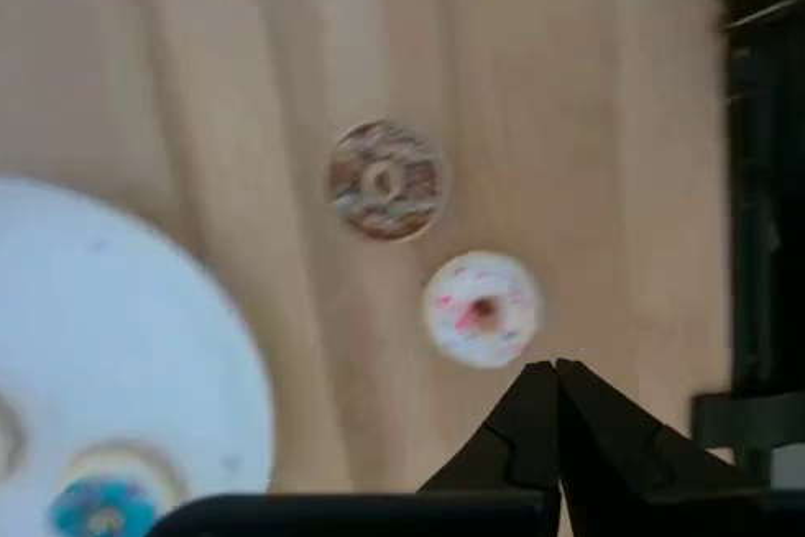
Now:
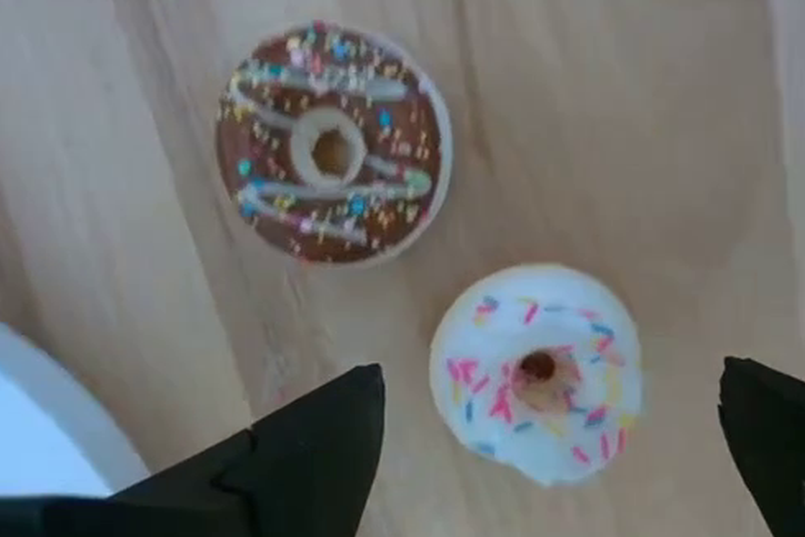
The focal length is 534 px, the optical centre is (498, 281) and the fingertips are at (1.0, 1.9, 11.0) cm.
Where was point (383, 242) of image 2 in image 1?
[405, 232]
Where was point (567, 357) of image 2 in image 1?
[498, 301]
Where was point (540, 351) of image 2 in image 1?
[484, 297]
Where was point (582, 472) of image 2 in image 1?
[502, 362]
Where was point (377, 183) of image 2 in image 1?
[407, 201]
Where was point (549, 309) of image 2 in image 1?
[490, 275]
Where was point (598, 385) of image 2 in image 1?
[513, 317]
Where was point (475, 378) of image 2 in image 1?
[448, 306]
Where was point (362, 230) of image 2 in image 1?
[396, 225]
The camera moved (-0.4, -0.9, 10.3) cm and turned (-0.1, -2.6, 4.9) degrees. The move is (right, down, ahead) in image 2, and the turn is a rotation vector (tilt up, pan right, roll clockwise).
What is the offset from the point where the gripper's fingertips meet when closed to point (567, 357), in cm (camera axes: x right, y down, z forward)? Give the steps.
Match in image 1: (498, 301)
Lens distortion: small
Corrected for the turn = (498, 301) rotated by (0.1, 2.6, -4.9) degrees = (524, 299)
Shift in y = 299 - 357 = -58 px
Pixels from centre = 299 - 281 = 18 px
Depth = (focal length × move down - pixels from centre × move ahead) / shift = (534 × (-0.9) - 18 × 10.3) / (-58) = (-480.6 - 185.4) / (-58) = -666 / (-58) = 11.5 cm
Right of the camera = (x - centre x) × depth / focal length = (567 - 498) × 11.5 / 534 = 1.5 cm
Down from the camera = (y - centre y) × depth / focal length = (357 - 281) × 11.5 / 534 = 1.6 cm
Offset = (right, down, depth) - fingertips = (1.5, 1.6, 11.5) - (1.0, 1.9, 11.0) = (0.5, -0.3, 0.5) cm
If I closed now, would that point be between the fingertips? maybe
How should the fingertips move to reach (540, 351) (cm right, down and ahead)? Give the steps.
Match in image 1: (484, 297)
Lens distortion: small
Corrected for the turn = (484, 297) rotated by (0.1, 2.6, -4.9) degrees = (510, 296)
Shift in y = 296 - 351 = -55 px
Pixels from centre = 296 - 281 = 15 px
Depth = (focal length × move down - pixels from centre × move ahead) / shift = (534 × (-0.9) - 15 × 10.3) / (-55) = (-480.6 - 154.5) / (-55) = -635.1 / (-55) = 11.5 cm
Right of the camera = (x - centre x) × depth / focal length = (540 - 498) × 11.5 / 534 = 0.9 cm
Down from the camera = (y - centre y) × depth / focal length = (351 - 281) × 11.5 / 534 = 1.5 cm
Offset = (right, down, depth) - fingertips = (0.9, 1.5, 11.5) - (1.0, 1.9, 11.0) = (-0.1, -0.4, 0.5) cm
If I closed now, would that point be between the fingertips? maybe
